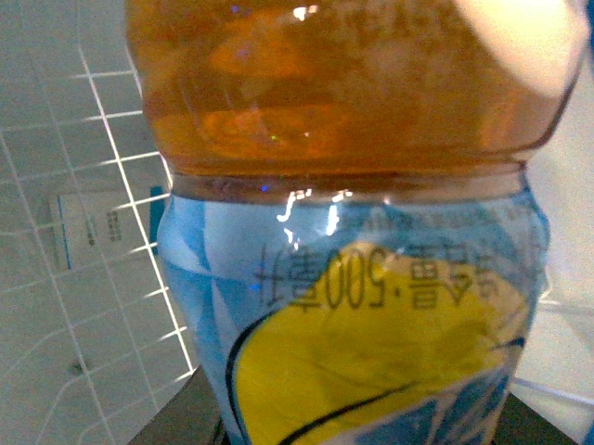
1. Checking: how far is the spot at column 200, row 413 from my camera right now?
Roughly 7.0 centimetres
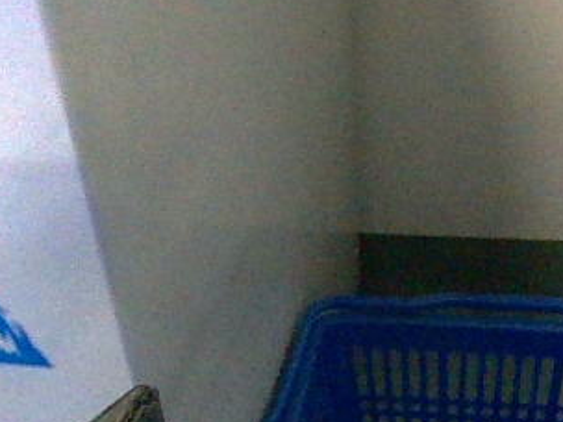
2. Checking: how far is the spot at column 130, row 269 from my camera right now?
Roughly 29.4 centimetres
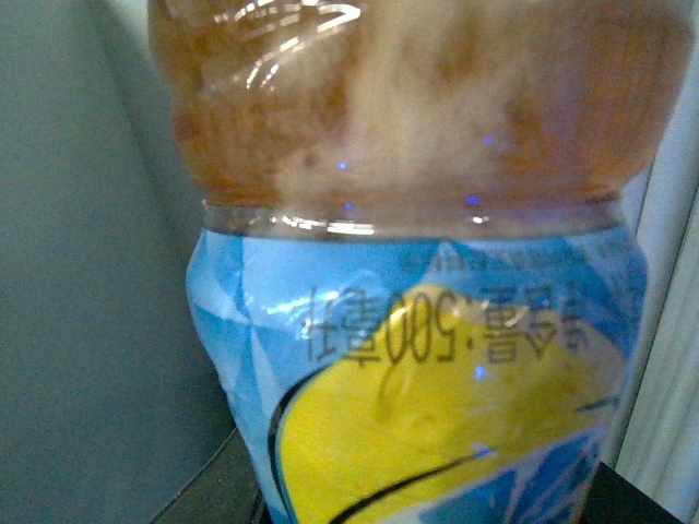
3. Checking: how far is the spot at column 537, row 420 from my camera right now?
Roughly 8.1 centimetres
